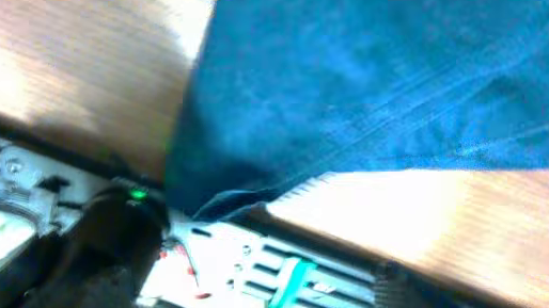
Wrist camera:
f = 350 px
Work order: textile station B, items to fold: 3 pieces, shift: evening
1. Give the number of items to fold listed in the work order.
3 pieces
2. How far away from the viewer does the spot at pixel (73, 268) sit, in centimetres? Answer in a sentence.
The camera is 19.6 centimeters from the spot at pixel (73, 268).
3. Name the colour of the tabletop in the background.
Light brown
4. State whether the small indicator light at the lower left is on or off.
The small indicator light is on.
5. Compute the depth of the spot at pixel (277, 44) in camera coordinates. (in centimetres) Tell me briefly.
Somewhere near 22.5 centimeters.
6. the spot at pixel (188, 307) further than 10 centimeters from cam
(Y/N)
Y
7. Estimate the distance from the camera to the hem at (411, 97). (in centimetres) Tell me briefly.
Depth: 23.3 centimeters.
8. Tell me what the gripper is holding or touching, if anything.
The gripper appears to be touching a corner of a piece of blue fabric.
